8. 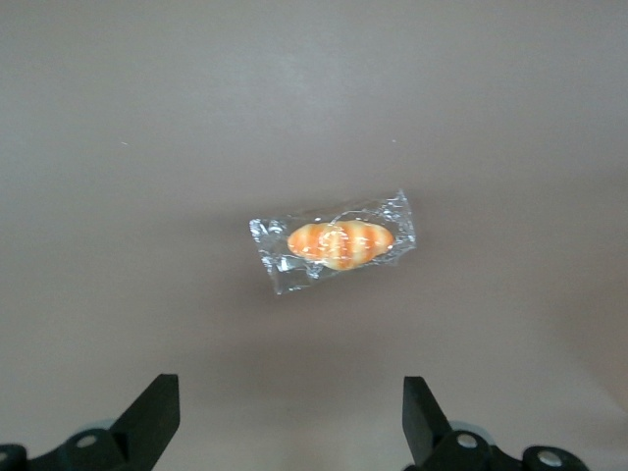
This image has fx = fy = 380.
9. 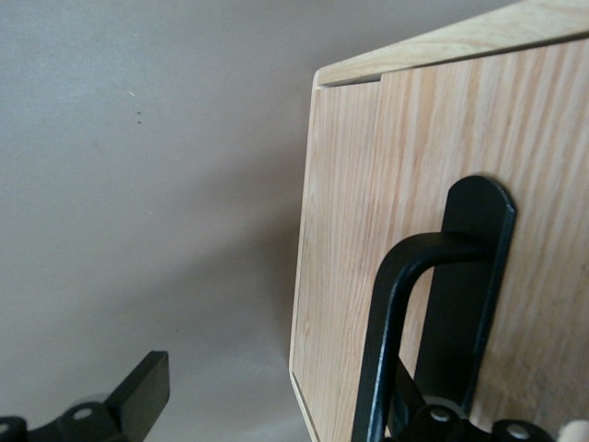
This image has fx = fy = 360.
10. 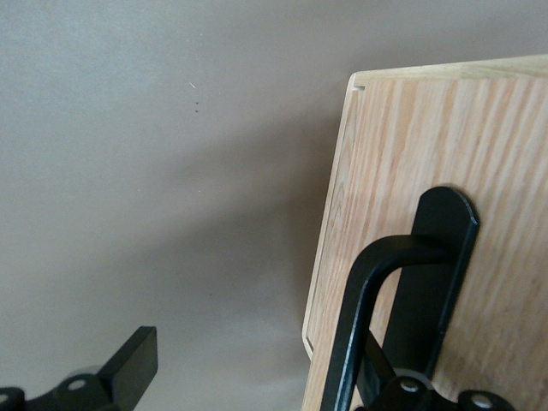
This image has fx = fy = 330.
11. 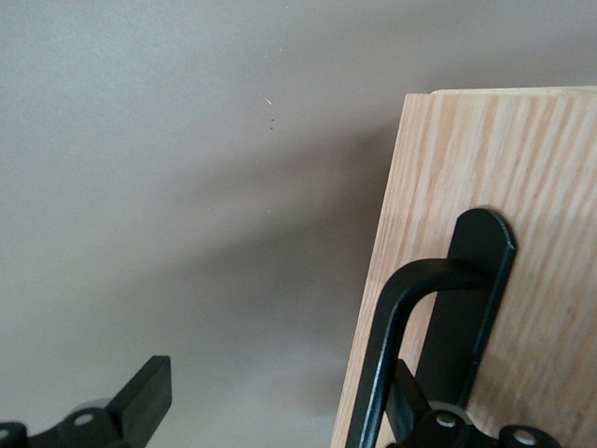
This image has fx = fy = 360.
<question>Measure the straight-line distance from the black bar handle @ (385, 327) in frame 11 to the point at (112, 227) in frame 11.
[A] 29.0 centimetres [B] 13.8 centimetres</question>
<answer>A</answer>
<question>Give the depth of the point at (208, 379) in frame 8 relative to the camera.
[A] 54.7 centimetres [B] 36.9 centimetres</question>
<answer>A</answer>
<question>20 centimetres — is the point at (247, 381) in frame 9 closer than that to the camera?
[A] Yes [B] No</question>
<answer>B</answer>
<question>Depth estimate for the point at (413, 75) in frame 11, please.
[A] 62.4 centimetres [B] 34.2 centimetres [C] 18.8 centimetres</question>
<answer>B</answer>
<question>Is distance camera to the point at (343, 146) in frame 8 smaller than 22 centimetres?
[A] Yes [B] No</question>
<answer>B</answer>
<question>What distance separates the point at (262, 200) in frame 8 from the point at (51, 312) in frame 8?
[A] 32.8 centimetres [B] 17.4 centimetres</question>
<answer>A</answer>
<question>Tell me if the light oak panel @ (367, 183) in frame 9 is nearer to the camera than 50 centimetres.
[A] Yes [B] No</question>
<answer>A</answer>
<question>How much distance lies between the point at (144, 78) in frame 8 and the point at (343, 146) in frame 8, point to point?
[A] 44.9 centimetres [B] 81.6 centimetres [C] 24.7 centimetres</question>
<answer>C</answer>
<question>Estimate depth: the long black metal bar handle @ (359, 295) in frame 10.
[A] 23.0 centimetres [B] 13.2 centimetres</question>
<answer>B</answer>
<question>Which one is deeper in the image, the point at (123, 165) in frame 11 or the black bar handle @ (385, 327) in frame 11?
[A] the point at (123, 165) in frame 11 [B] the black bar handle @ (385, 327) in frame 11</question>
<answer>A</answer>
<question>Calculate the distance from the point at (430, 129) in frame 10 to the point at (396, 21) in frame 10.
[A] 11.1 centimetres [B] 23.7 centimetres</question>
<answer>B</answer>
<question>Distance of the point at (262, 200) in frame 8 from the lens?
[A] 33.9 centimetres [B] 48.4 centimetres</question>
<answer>B</answer>
